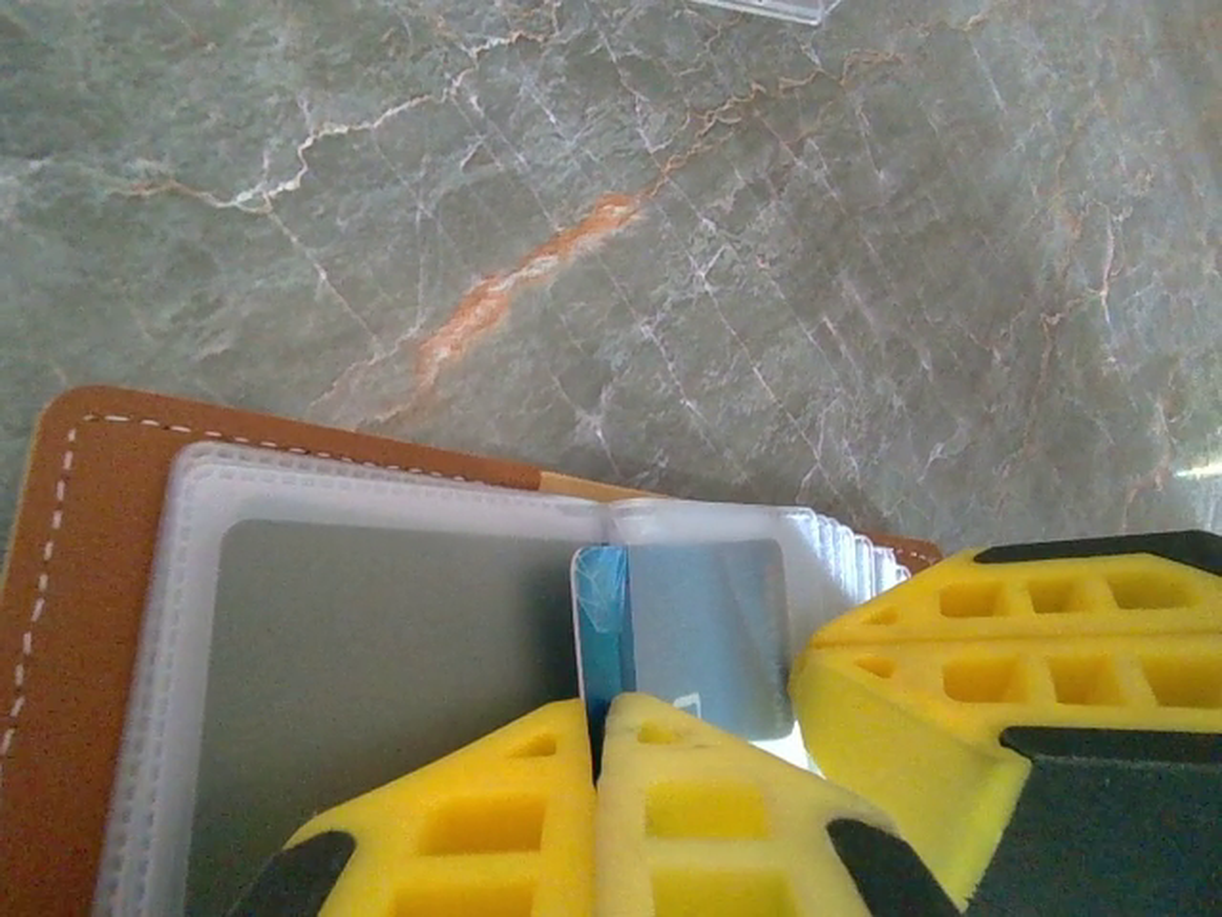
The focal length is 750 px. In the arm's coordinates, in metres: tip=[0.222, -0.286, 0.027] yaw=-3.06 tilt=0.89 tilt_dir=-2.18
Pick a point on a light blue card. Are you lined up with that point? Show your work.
Light blue card: at (606, 640)
Spot straight below the gripper: (536, 722)
Error right in the image ~ -0.001 m
Error up in the image ~ 0.012 m
Image right, in the arm's axes = (cos(yaw), sin(yaw)) = (cos(-3.06), sin(-3.06)) = (-0.997, -0.082)
Image up, in the arm's axes = (-sin(yaw), cos(yaw)) = (0.082, -0.997)
Move = error right * image right + error up * image up = -0.001 * (-0.997, -0.082) + 0.012 * (0.082, -0.997) = (0.002, -0.012) m
Goal = tip + move = (0.222, -0.286) + (0.002, -0.012) = (0.224, -0.298) m
Distance to move = sqrt(0.002**2 + (-0.012)**2) = 0.012 m
Lined up (within 0.02 m)? 0.012 < 0.02, so yes
